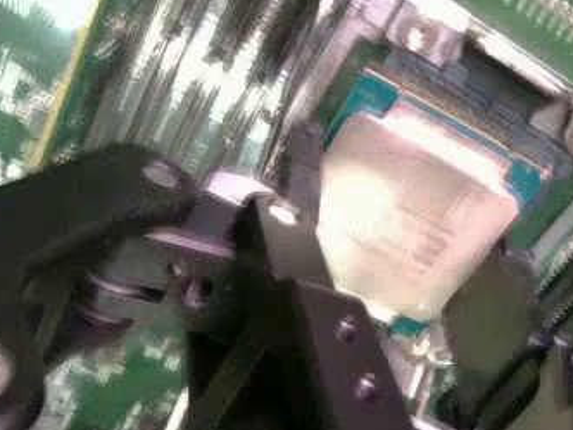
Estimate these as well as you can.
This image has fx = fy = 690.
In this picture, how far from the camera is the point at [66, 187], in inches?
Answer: around 3.7 inches
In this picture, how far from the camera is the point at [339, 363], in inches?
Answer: around 3.0 inches
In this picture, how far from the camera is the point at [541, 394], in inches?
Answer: around 4.3 inches
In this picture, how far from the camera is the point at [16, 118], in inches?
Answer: around 7.9 inches
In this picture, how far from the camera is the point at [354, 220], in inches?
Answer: around 5.8 inches
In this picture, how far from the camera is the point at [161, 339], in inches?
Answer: around 9.0 inches
